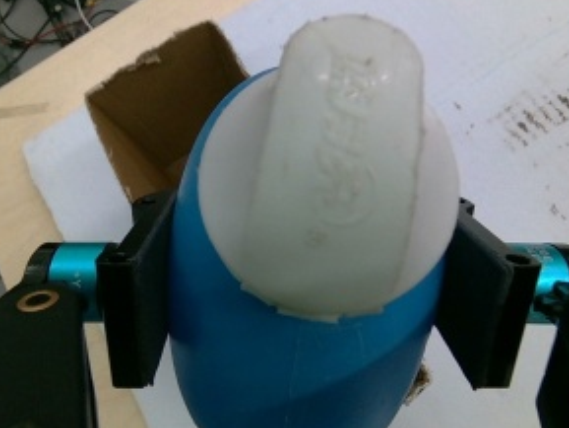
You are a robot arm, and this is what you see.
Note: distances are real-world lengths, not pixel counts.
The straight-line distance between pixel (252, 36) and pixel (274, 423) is 42.4 centimetres.
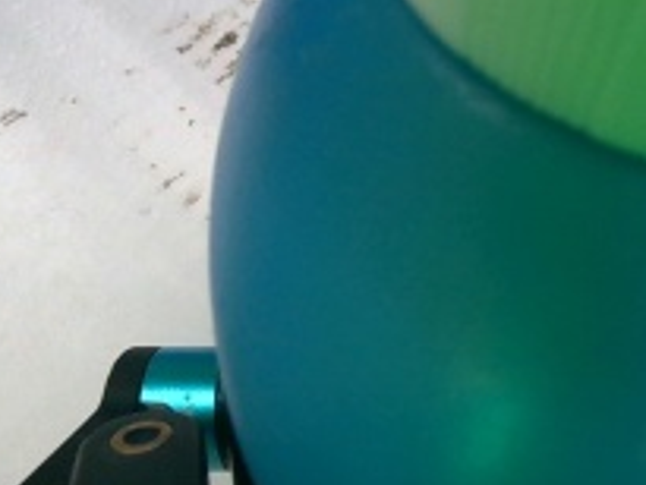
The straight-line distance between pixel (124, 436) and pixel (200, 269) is 14.5 centimetres.
